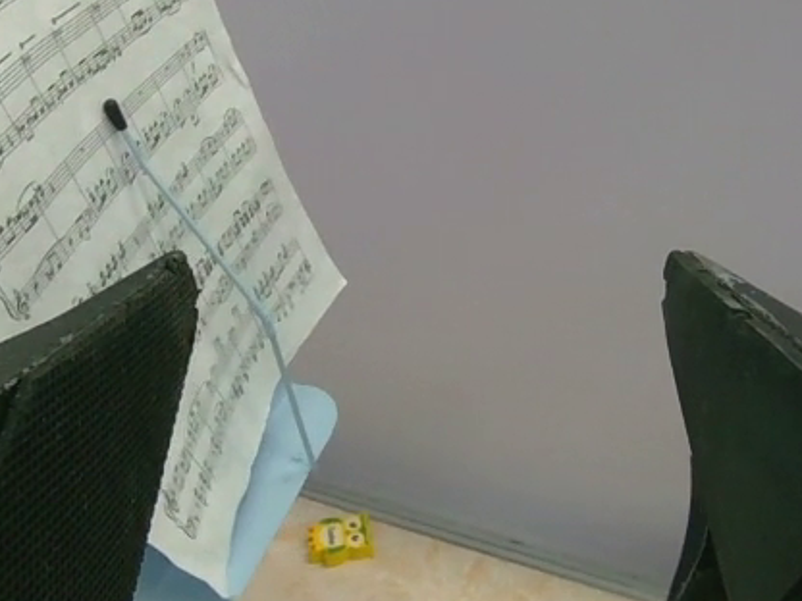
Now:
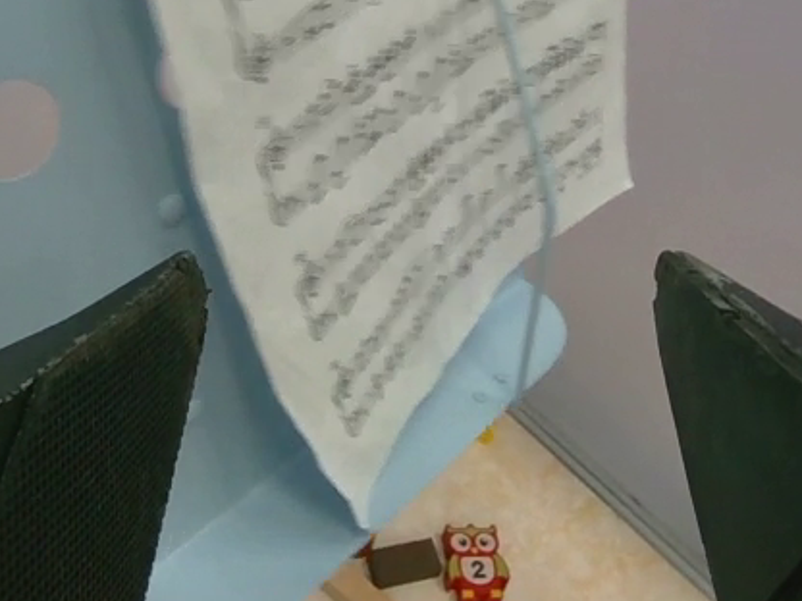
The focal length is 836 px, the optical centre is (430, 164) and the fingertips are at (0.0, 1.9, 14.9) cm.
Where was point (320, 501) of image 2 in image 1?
[190, 599]
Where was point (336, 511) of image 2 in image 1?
[200, 597]
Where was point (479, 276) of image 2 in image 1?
[252, 393]
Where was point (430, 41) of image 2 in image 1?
[140, 245]
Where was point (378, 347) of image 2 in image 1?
[189, 468]
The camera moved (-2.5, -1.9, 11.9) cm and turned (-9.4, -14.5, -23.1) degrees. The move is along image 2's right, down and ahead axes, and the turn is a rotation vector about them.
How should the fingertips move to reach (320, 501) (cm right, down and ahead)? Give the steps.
Match in image 1: (190, 599)
Lens distortion: small
Without the rotation = (190, 599) rotated by (9.4, 14.5, 23.1) degrees = (303, 349)
Disparity in y = 349 − 501 = -152 px
Pixels from centre = 349 − 164 = 185 px
Depth = (focal length × move down − pixels from centre × move ahead) / disparity = (836 × (-1.9) − 185 × 11.9) / (-152) = (-1588.4 − 2201.5) / (-152) = -3789.9 / (-152) = 24.9 cm
Right of the camera = (x − centre x) × depth / focal length = (320 − 430) × 24.9 / 836 = -3.3 cm
Down from the camera = (y − centre y) × depth / focal length = (501 − 164) × 24.9 / 836 = 10.0 cm
From the fingertips = (right, down, depth) − fingertips = (-3.3, 10.0, 24.9) − (0.0, 1.9, 14.9) = (-3.3, 8.1, 10.0) cm
Is that point where the fingertips would close? no
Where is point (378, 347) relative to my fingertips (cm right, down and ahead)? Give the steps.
Match in image 1: (189, 468)
Lens distortion: small
Without the rotation = (189, 468) rotated by (9.4, 14.5, 23.1) degrees = (342, 245)
Disparity in y = 245 − 347 = -102 px
Pixels from centre = 245 − 164 = 81 px
Depth = (focal length × move down − pixels from centre × move ahead) / disparity = (836 × (-1.9) − 81 × 11.9) / (-102) = (-1588.4 − 963.9) / (-102) = -2552.3 / (-102) = 25.0 cm
Right of the camera = (x − centre x) × depth / focal length = (378 − 430) × 25.0 / 836 = -1.6 cm
Down from the camera = (y − centre y) × depth / focal length = (347 − 164) × 25.0 / 836 = 5.5 cm
From the fingertips = (right, down, depth) − fingertips = (-1.6, 5.5, 25.0) − (0.0, 1.9, 14.9) = (-1.6, 3.6, 10.1) cm
Is that point where the fingertips would close? no
